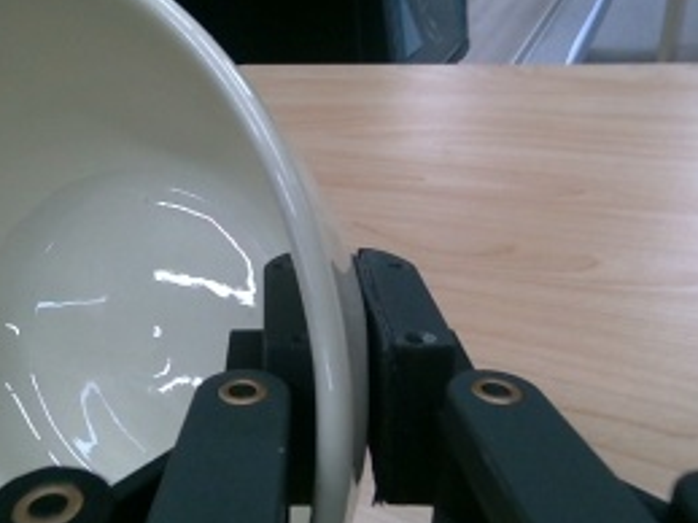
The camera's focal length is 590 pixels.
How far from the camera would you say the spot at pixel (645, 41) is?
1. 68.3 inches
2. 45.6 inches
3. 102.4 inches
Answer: 1
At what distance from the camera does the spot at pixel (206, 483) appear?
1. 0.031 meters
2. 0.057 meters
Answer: 2
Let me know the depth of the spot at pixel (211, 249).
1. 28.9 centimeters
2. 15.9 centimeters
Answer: 2
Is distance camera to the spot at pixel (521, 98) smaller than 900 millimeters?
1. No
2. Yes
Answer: 2
